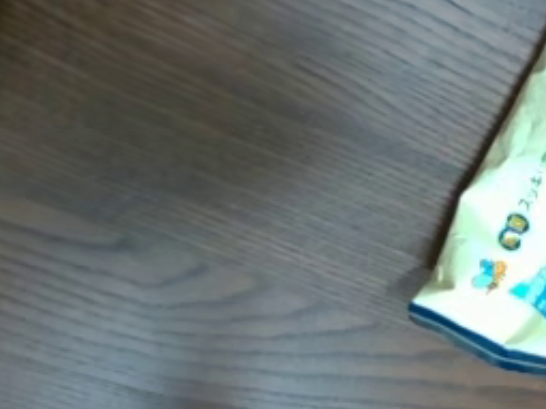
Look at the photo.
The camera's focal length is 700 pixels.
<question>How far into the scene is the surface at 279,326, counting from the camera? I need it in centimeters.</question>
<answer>35.8</answer>
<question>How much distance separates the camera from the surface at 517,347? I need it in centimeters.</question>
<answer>32.1</answer>
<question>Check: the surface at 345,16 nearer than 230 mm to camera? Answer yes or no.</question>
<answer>No</answer>
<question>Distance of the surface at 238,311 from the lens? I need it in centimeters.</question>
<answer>35.6</answer>
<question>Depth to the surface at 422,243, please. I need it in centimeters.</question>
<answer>34.5</answer>
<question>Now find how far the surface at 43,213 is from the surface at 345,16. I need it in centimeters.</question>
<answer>16.7</answer>
